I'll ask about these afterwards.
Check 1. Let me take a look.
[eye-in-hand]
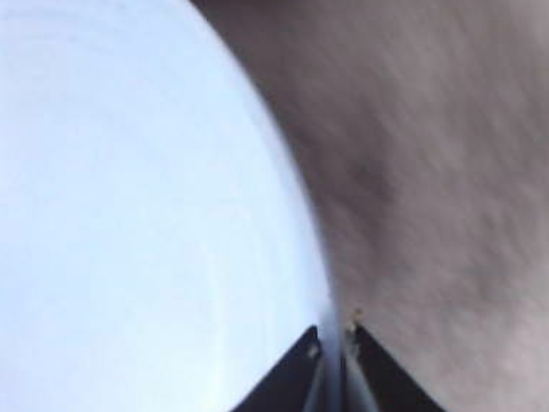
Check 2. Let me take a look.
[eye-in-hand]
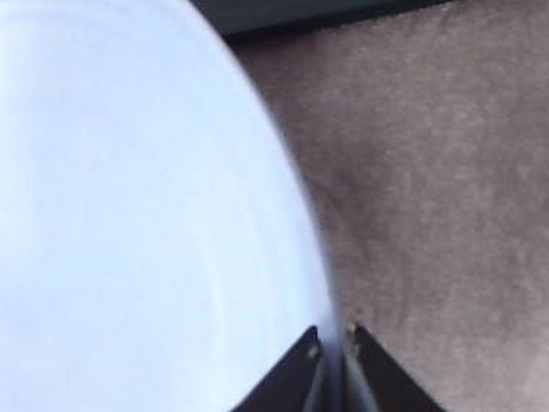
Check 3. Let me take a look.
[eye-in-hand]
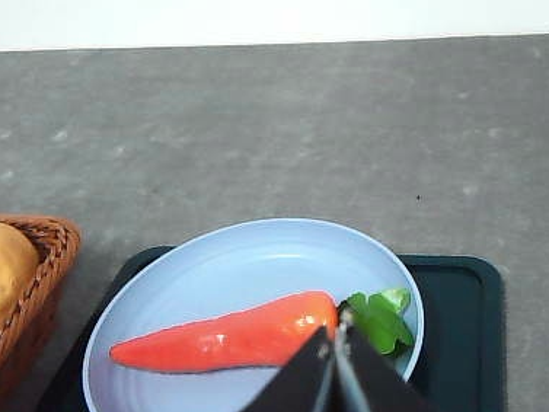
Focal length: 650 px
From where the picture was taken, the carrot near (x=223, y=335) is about 384 millimeters away.
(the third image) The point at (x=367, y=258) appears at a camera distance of 428 millimeters.
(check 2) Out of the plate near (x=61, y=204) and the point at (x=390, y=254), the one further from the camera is the point at (x=390, y=254).
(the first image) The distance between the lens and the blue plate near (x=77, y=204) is 180 millimeters.
